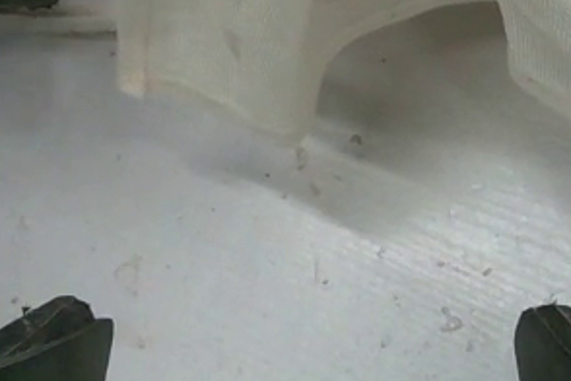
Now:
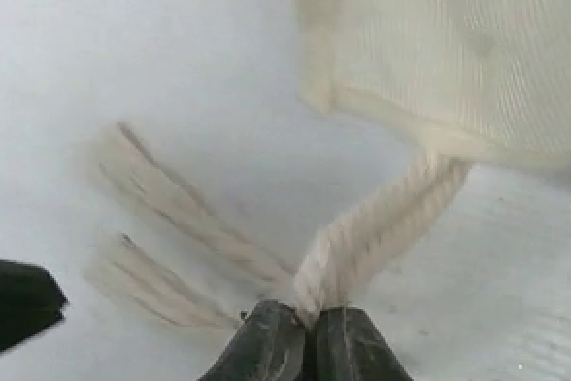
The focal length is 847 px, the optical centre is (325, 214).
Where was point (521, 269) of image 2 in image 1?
[232, 304]
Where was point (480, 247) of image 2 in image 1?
[205, 283]
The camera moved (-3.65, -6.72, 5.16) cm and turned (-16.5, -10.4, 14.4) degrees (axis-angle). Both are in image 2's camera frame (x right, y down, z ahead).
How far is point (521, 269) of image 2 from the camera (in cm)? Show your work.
Same point in image 1: (232, 304)
Lens distortion: small
Without the rotation = (232, 304) rotated by (16.5, 10.4, -14.4) degrees = (380, 61)
Disparity in y = 61 - 269 = -208 px
Pixels from centre = 61 - 214 = -153 px
Depth = (focal length * move down - pixels from centre * move ahead) / disparity = (847 * (-6.72) - (-153) * 5.16) / (-208) = (-5691.84 - (-789.48)) / (-208) = -4902.36 / (-208) = 23.6 cm
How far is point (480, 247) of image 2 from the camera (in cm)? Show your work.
Same point in image 1: (205, 283)
Lens distortion: small
Without the rotation = (205, 283) rotated by (16.5, 10.4, -14.4) degrees = (348, 47)
Disparity in y = 47 - 247 = -200 px
Pixels from centre = 47 - 214 = -167 px
Depth = (focal length * move down - pixels from centre * move ahead) / disparity = (847 * (-6.72) - (-167) * 5.16) / (-200) = (-5691.84 - (-861.72)) / (-200) = -4830.12 / (-200) = 24.2 cm
